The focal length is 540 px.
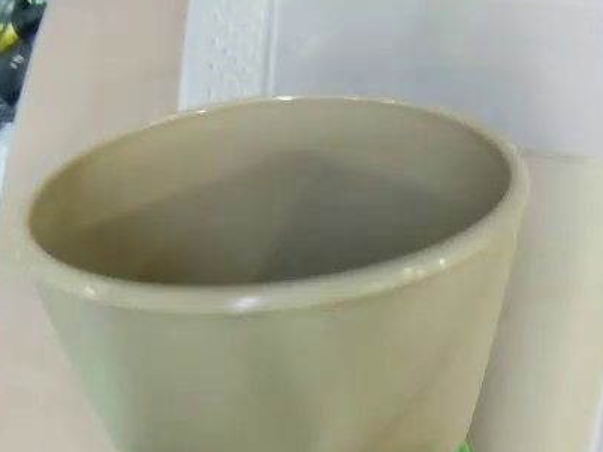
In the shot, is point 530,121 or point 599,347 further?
point 530,121

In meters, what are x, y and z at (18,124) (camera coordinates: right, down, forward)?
(-0.192, -0.074, 0.335)

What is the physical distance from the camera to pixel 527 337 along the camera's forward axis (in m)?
0.17

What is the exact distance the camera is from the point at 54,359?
0.967ft

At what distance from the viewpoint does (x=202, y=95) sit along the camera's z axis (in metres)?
0.22

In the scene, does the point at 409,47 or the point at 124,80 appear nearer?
the point at 409,47

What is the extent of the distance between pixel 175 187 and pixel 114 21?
27.5cm

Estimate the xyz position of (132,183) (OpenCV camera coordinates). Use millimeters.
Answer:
(-35, -9, 111)

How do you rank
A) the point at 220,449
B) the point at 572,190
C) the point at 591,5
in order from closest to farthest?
the point at 220,449
the point at 572,190
the point at 591,5

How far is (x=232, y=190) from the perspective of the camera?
0.12m

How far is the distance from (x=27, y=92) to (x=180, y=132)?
28.8 centimetres

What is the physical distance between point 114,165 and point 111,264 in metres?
0.02

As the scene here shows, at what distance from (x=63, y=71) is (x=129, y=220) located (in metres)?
0.28

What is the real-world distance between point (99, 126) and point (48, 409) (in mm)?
176

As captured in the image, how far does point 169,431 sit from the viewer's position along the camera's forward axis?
0.230ft

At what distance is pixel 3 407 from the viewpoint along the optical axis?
0.966 feet

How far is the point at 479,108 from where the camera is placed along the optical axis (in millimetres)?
282

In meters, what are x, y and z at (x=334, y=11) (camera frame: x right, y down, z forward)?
(0.019, -0.128, 0.307)

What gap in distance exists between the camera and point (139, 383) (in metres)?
0.07

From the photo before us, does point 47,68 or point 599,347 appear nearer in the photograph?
point 599,347

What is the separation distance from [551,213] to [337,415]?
0.12 metres

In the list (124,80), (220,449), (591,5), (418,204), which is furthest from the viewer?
(124,80)

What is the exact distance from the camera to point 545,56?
28.1 cm
